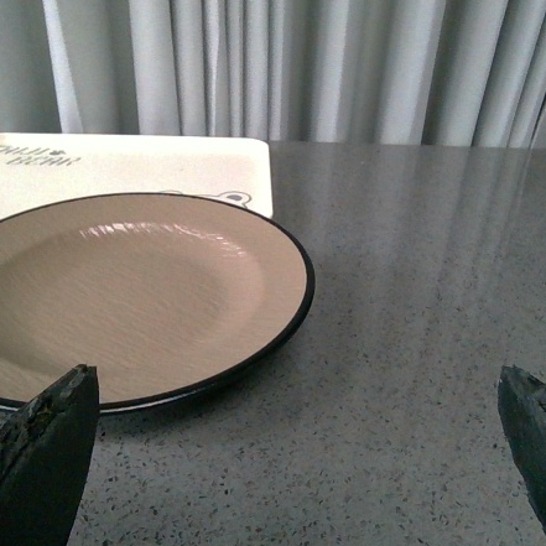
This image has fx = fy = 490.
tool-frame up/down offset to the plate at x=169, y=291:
4.1 in down
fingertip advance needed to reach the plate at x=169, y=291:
7.8 in
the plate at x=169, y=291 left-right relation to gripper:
left
